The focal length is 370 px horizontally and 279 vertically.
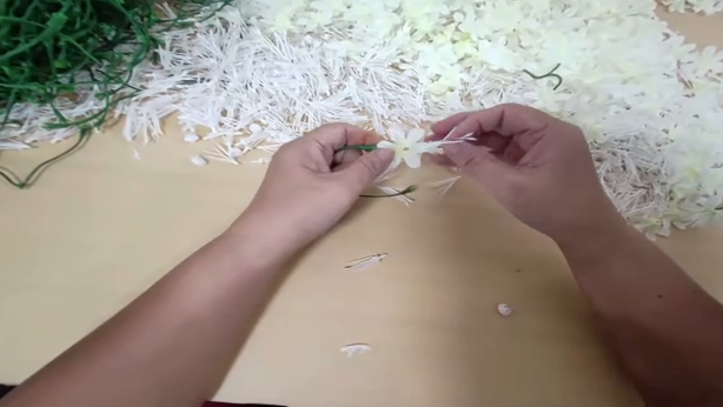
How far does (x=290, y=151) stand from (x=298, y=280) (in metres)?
0.11

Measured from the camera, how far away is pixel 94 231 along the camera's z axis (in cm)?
25.9

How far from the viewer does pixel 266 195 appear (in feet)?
0.67

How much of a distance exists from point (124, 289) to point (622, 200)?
1.174ft

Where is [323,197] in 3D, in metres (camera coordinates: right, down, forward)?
(-0.019, -0.004, 0.195)

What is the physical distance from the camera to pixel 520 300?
0.792 feet

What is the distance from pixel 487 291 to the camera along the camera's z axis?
0.803 ft

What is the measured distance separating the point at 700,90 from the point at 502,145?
9.60 inches

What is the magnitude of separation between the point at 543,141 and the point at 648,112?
0.618ft

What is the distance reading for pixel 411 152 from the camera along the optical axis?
0.751 ft

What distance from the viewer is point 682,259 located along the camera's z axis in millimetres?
265

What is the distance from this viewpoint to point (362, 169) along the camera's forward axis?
0.21 m

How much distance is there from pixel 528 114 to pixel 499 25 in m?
0.18

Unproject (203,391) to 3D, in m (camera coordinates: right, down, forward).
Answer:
(-0.084, 0.134, 0.205)

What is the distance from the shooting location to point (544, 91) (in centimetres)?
27.6

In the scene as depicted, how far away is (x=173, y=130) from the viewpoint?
0.949ft

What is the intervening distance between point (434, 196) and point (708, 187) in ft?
0.77

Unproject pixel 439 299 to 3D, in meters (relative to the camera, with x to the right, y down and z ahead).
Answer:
(0.053, 0.084, 0.242)
